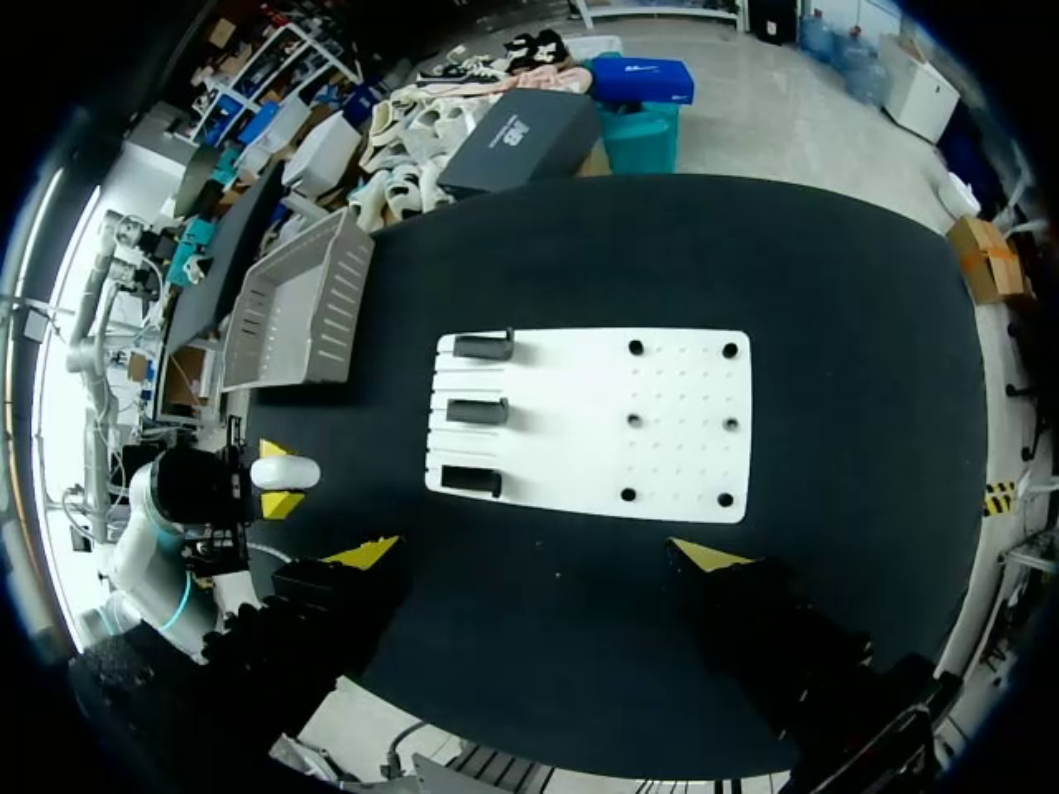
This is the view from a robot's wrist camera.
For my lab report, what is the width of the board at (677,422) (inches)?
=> 6.3
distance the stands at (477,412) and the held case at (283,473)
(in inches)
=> 6.6
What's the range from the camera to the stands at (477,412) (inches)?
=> 11.7
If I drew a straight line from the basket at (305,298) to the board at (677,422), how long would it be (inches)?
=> 23.3
